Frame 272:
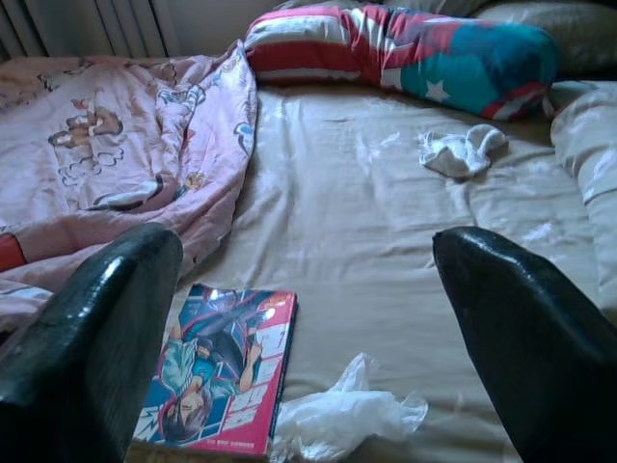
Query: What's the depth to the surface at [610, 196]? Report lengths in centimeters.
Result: Approx. 58.5 centimeters
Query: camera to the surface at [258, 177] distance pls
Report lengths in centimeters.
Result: Approx. 77.7 centimeters
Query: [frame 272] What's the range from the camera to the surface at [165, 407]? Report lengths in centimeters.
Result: Approx. 41.5 centimeters
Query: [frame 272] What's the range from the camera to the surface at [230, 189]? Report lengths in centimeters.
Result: Approx. 68.4 centimeters
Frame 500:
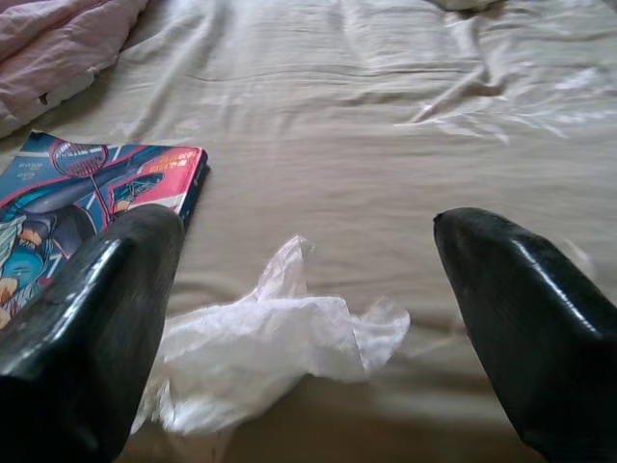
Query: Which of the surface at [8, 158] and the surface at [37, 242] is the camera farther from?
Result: The surface at [8, 158]
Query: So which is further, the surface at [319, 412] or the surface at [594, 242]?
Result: The surface at [594, 242]
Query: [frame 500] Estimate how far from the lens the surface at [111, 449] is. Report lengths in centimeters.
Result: Approx. 6.5 centimeters
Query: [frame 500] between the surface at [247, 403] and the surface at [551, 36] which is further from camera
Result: The surface at [551, 36]
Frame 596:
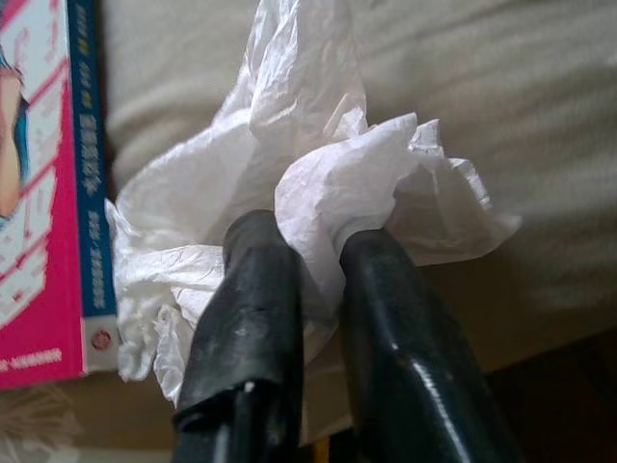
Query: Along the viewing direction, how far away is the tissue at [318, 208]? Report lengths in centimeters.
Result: Approx. 8.0 centimeters
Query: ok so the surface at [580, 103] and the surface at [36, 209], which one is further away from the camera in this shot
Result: The surface at [36, 209]
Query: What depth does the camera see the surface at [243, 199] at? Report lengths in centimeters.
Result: Approx. 11.4 centimeters
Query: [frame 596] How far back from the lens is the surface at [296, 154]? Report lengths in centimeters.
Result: Approx. 10.7 centimeters
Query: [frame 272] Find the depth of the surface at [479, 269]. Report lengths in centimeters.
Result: Approx. 8.3 centimeters
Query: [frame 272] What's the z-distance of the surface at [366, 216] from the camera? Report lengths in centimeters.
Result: Approx. 68.6 centimeters
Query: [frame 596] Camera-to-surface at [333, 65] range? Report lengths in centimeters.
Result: Approx. 10.9 centimeters
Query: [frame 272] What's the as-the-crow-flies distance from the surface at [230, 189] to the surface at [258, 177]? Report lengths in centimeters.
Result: Approx. 10.6 centimeters
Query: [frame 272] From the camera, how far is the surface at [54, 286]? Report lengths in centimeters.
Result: Approx. 51.1 centimeters
